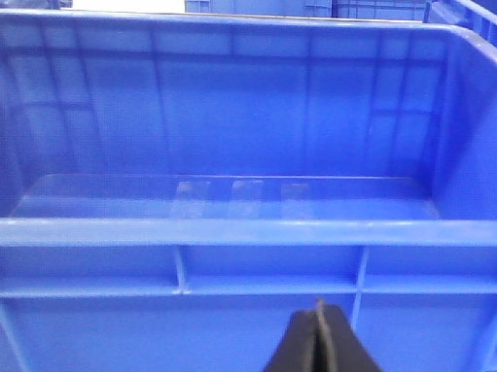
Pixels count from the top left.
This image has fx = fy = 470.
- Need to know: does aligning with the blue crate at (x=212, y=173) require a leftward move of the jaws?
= yes
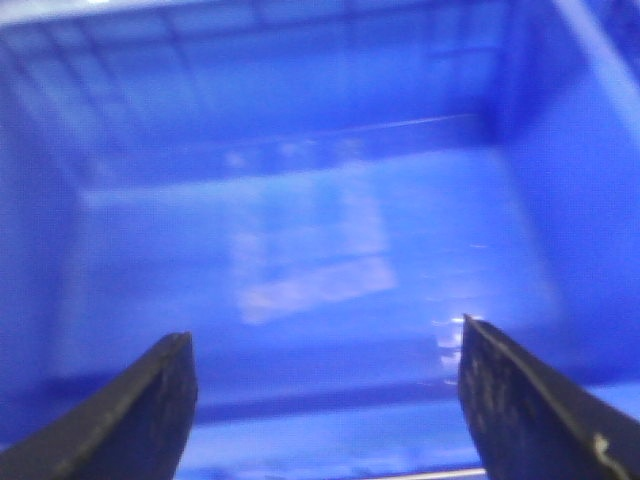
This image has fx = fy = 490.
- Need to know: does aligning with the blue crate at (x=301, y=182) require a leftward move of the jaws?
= yes
